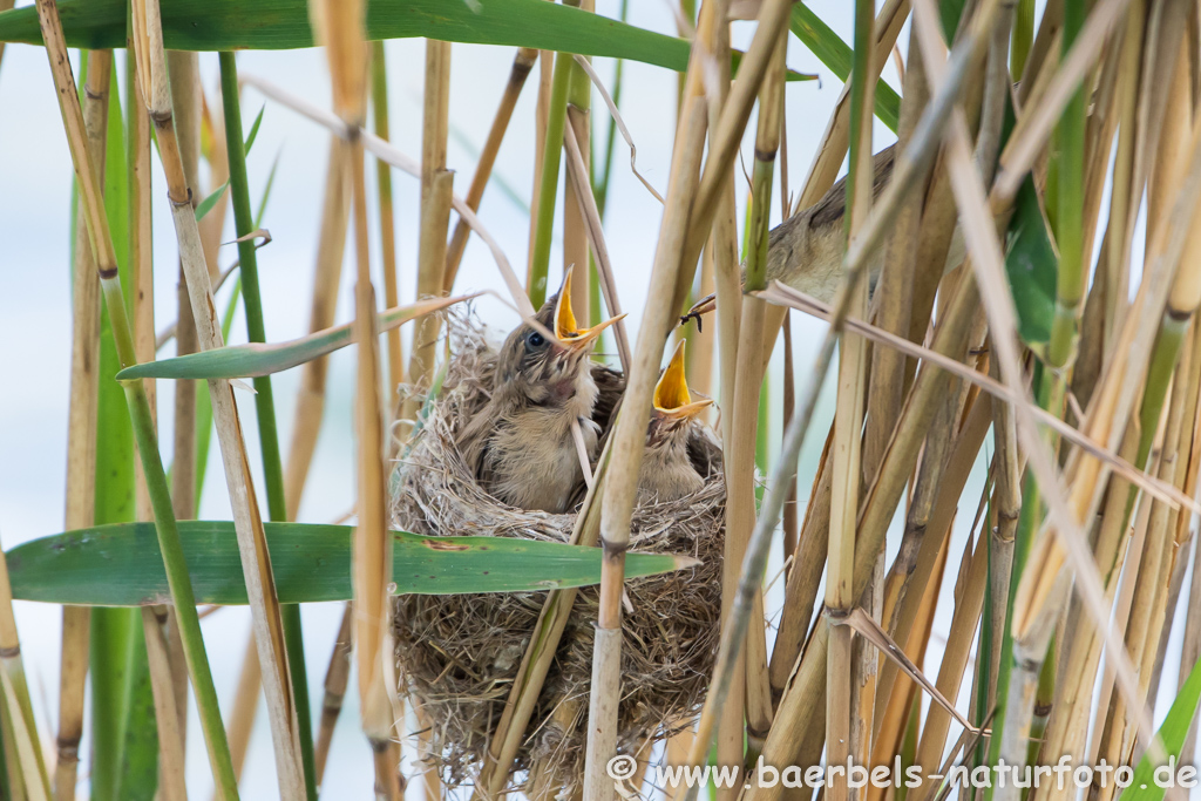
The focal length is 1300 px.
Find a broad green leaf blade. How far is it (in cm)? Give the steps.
Pixel: (297, 563)
Opposite edges: (8, 563), (691, 563)
Apparent size = 691 - 8 = 683 px
Physical size ≈ 14.5 cm
Depth = focal length × physical size / apparent size = 1300 × 14.5 / 683 = 27.6 cm
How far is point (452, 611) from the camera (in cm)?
38.5
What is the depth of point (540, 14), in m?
0.266
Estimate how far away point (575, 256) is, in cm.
39.3
